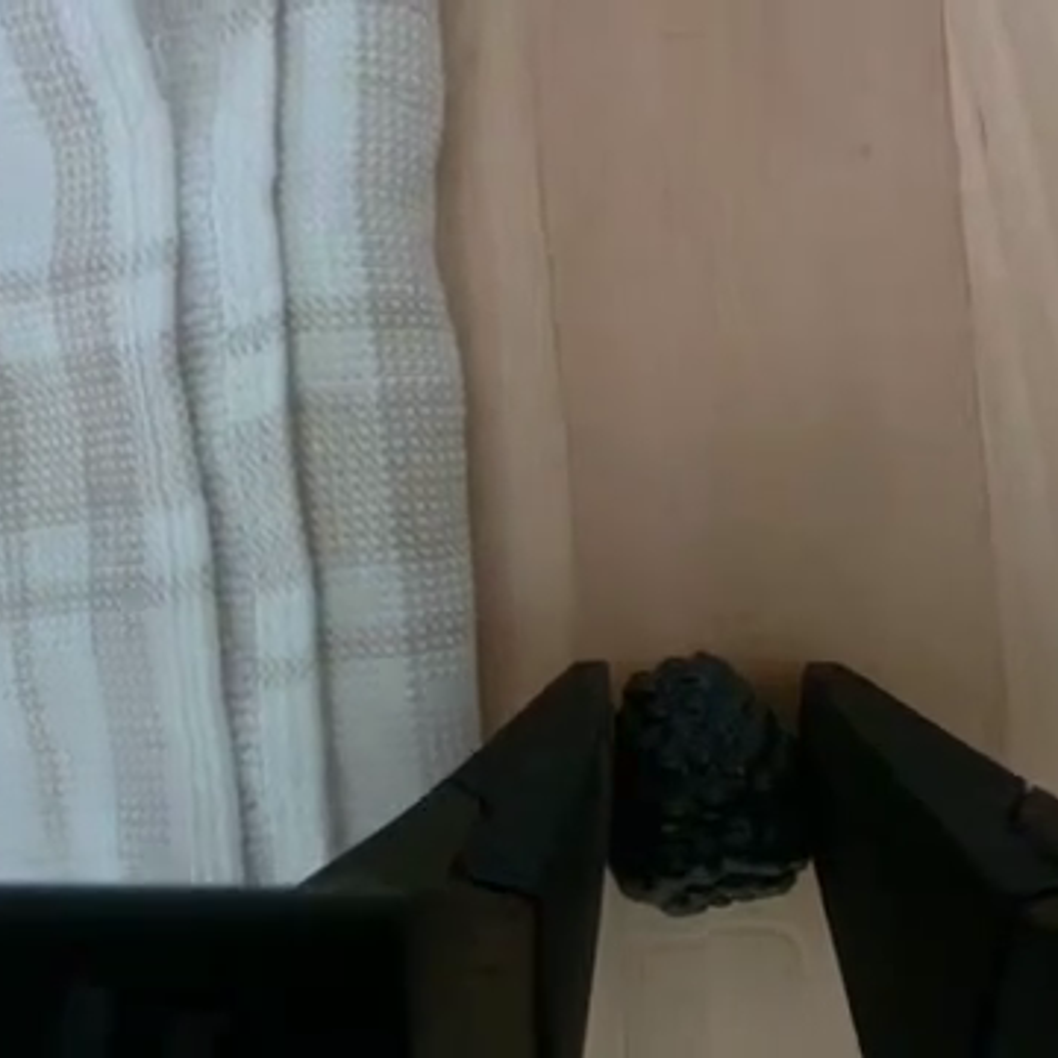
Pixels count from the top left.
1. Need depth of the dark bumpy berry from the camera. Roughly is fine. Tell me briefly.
I'd say 9 cm.
